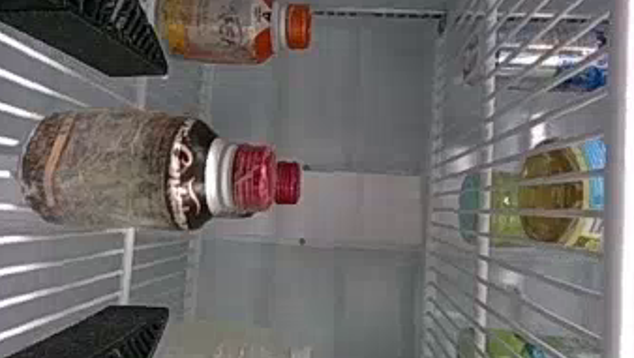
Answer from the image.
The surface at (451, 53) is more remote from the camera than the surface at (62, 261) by eighteen centimetres.
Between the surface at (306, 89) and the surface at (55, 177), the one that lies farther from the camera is the surface at (306, 89).
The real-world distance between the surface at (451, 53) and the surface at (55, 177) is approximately thirty-nine centimetres.
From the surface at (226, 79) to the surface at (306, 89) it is ten centimetres.
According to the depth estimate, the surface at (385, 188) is forty-nine centimetres from the camera.
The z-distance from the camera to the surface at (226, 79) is fifty-one centimetres.
